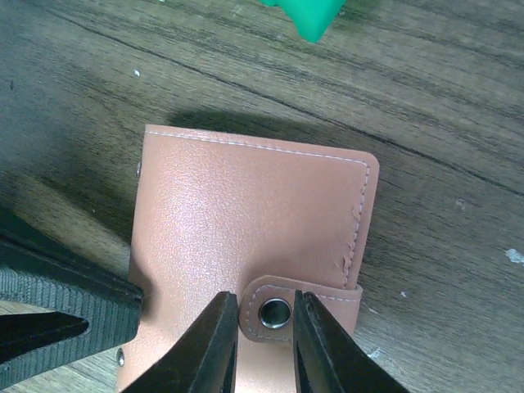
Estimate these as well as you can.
Prompt: how much do i slide the jaws over and up or down so they're lined up on the card holder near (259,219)
Response: Jog 0.2 centimetres left and 2.2 centimetres up.

Prompt: Going 4 centimetres along the direction the fingers point: short of the card holder still? Return a boolean.
Response: False

